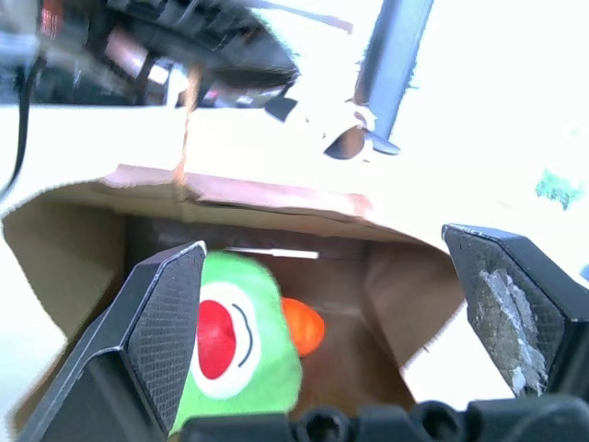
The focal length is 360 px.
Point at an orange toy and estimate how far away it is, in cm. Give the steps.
Pixel: (303, 327)
Endpoints: (298, 300), (314, 350)
Size in pixels = sqrt((314 - 298)**2 + (350 - 300)**2) = 52 px
True size ~ 3.5 cm
Distance = focal length * true size / size in pixels = 360 * 3.5 / 52 = 24.2 cm
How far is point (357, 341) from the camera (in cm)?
25.5
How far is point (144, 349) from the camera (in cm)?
6.5
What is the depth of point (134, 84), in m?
0.153
